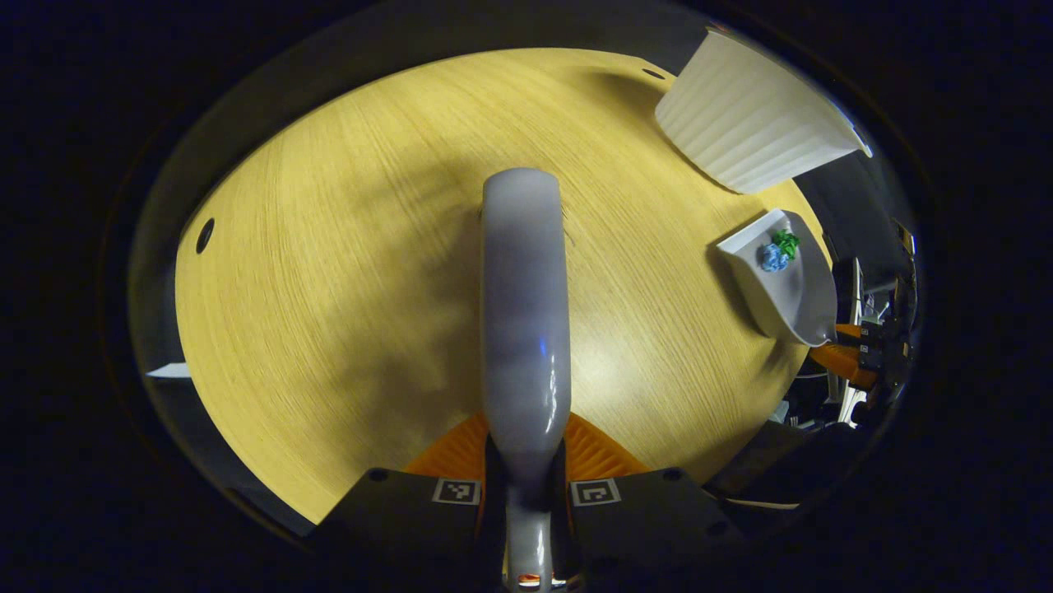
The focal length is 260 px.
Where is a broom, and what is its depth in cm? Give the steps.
Location: (526, 321)
Opposite edges: (482, 380), (570, 380)
Apparent size = 570 - 482 = 88 px
Actual size ~ 3.6 cm
Depth = focal length * actual size / apparent size = 260 * 3.6 / 88 = 10.6 cm
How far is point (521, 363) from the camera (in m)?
0.10
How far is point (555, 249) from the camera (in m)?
0.11
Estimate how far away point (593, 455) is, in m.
0.09
